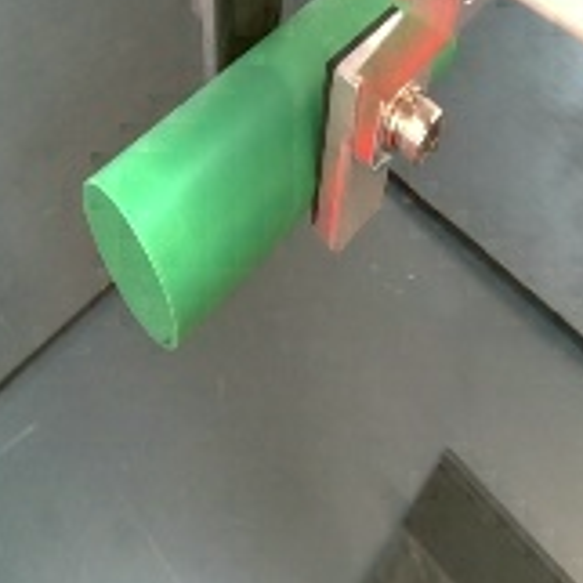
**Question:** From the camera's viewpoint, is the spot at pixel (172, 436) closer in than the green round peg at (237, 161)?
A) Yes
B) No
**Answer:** B

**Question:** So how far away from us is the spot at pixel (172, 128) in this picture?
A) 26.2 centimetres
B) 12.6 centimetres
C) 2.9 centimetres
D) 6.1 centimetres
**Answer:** B

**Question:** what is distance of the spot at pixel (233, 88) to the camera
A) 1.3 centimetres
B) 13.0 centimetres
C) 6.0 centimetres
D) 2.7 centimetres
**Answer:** B

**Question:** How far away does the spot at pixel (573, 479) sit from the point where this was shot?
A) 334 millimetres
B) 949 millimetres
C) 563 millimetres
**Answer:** A

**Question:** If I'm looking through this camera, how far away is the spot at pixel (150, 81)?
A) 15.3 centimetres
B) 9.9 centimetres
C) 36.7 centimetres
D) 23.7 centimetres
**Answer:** C

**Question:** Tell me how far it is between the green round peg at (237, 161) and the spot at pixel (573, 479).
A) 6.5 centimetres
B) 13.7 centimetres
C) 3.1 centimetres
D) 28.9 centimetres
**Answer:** D

